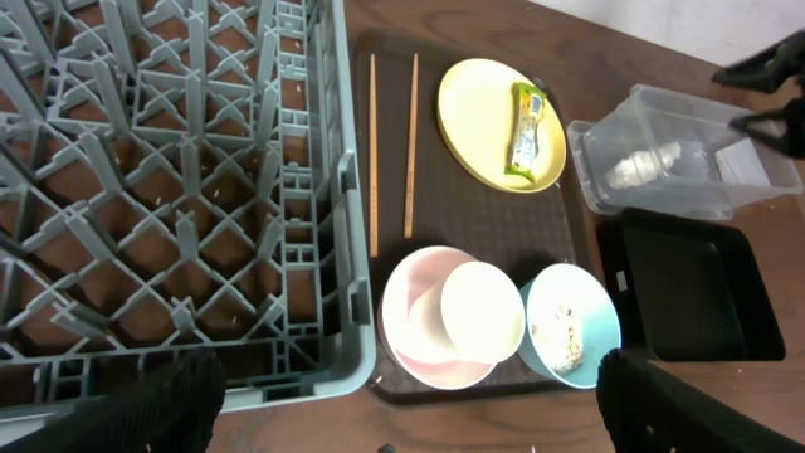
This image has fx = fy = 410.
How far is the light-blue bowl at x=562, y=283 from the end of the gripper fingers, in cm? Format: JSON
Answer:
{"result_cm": 38.5}
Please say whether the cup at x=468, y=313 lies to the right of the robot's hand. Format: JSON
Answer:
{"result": true}
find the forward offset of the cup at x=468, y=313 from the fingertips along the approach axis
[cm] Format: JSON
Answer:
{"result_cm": 17.7}
